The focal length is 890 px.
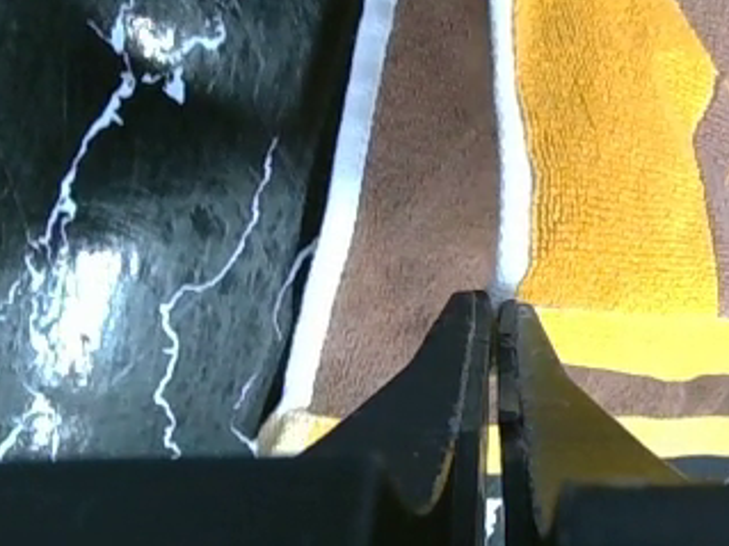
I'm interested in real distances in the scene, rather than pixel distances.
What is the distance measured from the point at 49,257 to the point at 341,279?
0.060 m

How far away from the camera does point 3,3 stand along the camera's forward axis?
16.1 centimetres

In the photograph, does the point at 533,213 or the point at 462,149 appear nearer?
the point at 533,213

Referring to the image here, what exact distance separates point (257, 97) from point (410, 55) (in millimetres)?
34

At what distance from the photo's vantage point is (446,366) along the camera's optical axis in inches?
4.30

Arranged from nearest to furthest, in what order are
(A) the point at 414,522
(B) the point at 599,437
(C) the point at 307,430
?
(A) the point at 414,522
(B) the point at 599,437
(C) the point at 307,430

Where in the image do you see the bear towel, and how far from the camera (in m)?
(597, 65), 0.180 m

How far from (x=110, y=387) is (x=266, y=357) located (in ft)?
0.107

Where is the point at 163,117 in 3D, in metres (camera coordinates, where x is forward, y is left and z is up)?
(0.179, 0.038, 0.030)

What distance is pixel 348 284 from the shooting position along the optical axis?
0.673 feet

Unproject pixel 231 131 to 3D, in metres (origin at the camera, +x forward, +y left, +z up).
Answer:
(0.185, 0.026, 0.029)

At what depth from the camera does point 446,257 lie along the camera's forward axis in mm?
211

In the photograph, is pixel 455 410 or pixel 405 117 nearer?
pixel 455 410

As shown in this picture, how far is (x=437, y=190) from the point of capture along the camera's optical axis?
0.205 meters

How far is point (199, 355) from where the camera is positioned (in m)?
0.201

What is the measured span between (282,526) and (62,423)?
0.171 meters

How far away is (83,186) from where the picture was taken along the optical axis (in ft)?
0.583

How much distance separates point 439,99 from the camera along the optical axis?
0.197m
